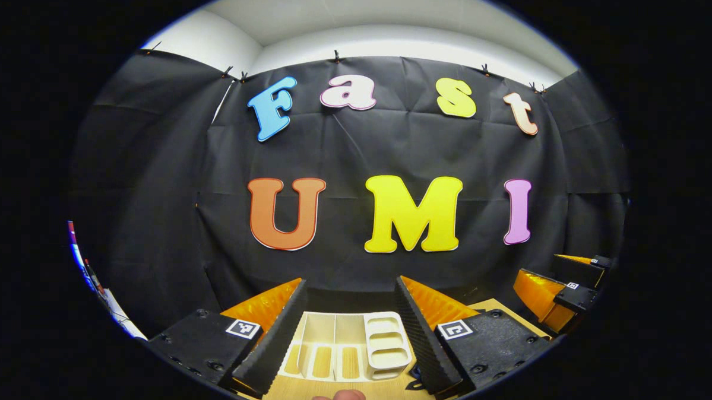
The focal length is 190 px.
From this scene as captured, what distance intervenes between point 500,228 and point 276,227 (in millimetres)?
813

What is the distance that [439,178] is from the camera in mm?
572

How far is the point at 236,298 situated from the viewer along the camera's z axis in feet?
1.962

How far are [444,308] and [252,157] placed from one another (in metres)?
0.735

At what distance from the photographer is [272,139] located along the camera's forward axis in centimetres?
62.1

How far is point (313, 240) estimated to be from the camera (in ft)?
1.931

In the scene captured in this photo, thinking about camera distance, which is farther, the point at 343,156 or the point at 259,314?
the point at 343,156

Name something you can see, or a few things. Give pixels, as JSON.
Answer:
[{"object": "white shelf", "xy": [353, 349]}]

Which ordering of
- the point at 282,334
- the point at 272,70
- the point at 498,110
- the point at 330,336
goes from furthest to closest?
1. the point at 272,70
2. the point at 498,110
3. the point at 330,336
4. the point at 282,334

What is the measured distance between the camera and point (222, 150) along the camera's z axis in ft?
1.969

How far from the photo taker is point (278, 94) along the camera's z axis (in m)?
0.649

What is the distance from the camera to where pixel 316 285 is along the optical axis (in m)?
0.584

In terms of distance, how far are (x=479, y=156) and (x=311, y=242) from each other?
68.6 cm

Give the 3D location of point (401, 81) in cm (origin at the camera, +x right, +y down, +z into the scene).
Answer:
(18.8, -55.0, 61.1)

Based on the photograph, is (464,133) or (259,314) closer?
(259,314)

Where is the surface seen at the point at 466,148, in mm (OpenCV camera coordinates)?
(397, -214, 572)

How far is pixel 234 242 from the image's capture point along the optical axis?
1.918 feet

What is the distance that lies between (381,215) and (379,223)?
2.8 cm
